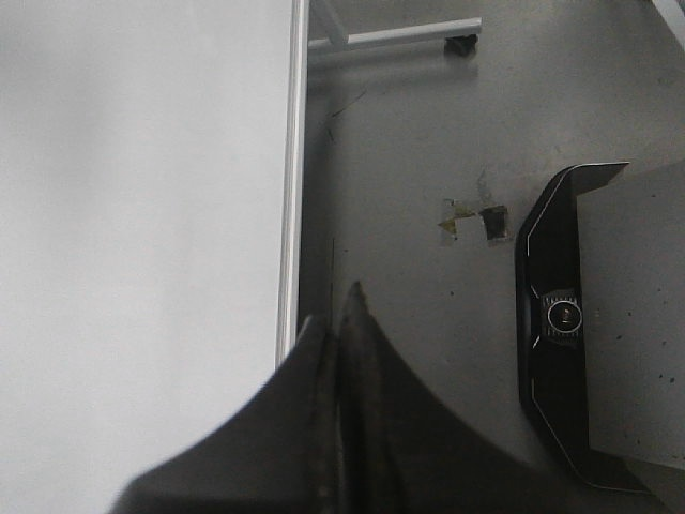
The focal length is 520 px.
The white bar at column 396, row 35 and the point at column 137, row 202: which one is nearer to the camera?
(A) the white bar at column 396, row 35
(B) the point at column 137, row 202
B

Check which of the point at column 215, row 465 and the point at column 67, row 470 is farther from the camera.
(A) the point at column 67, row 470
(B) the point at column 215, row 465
A

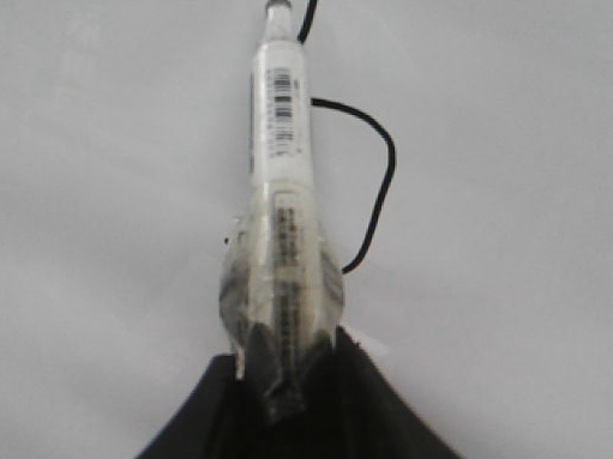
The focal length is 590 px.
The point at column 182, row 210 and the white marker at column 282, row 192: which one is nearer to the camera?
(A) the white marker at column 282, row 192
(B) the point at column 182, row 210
A

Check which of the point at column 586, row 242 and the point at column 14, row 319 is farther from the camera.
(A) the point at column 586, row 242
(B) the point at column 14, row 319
B

